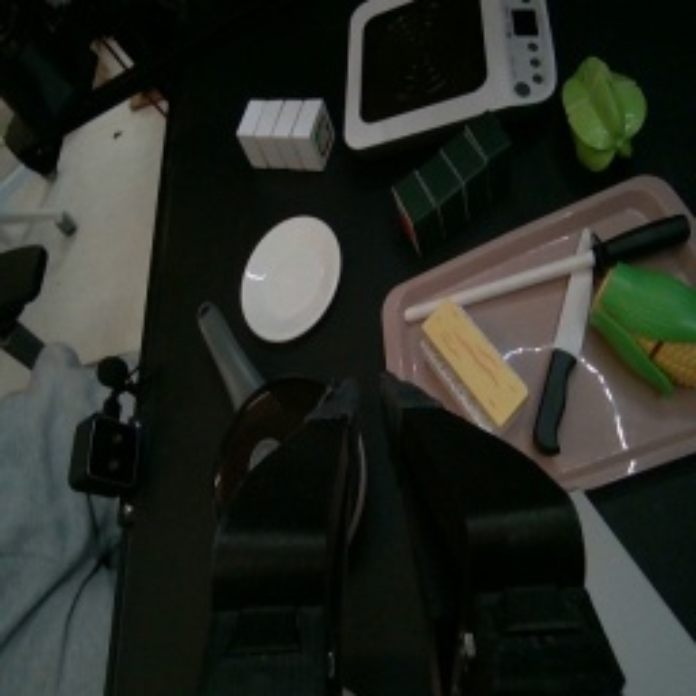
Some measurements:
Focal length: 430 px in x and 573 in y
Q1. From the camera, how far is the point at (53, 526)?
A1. 52.5cm

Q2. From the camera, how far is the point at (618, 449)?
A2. 25.4cm

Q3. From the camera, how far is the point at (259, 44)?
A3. 53.1cm

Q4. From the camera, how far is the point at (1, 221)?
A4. 150.6cm

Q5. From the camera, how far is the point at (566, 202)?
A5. 32.0cm

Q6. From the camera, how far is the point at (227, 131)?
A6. 49.0cm

